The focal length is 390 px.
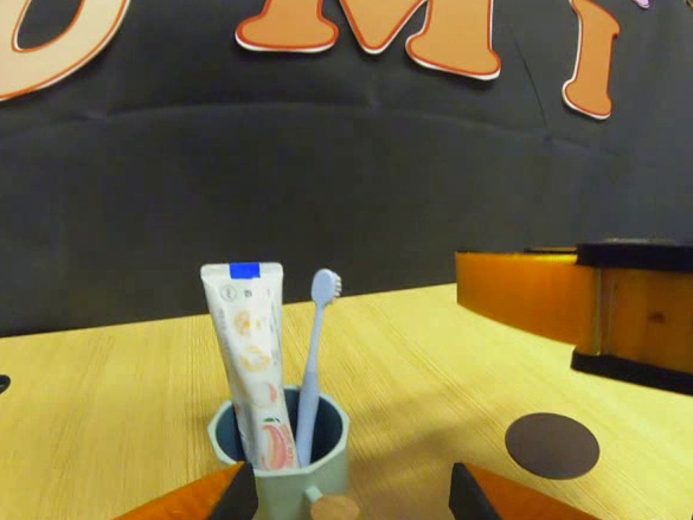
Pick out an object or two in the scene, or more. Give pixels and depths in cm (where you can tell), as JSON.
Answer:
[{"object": "wooden table", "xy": [92, 429], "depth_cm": 27.4}, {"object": "white toothpaste tube", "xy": [249, 347], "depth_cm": 19.9}, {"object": "dark round coaster", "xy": [552, 445], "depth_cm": 27.4}, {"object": "pale cup", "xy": [282, 481], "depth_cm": 15.7}, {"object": "light blue toothbrush", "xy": [315, 347]}]

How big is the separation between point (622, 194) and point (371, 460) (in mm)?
802

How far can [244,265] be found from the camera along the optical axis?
0.759ft

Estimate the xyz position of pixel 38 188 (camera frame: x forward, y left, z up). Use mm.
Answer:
(358, 390, 121)

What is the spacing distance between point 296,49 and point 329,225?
27.5 centimetres

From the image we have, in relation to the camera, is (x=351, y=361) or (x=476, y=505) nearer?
(x=476, y=505)

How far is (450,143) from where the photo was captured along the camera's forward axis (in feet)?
1.71

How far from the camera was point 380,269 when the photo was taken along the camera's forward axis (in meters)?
0.58

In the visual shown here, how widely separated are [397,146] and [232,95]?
0.23 m

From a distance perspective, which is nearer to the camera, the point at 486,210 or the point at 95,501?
the point at 95,501

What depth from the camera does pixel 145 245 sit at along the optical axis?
0.44 m

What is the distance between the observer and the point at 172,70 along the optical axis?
0.36m

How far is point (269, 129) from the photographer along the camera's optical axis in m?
0.44

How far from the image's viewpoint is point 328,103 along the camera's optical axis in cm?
44.6

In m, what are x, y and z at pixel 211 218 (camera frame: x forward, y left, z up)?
(0.461, 0.171, 0.064)

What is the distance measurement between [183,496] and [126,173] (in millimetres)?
428

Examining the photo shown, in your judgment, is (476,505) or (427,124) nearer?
(476,505)

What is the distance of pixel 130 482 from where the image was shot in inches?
8.68
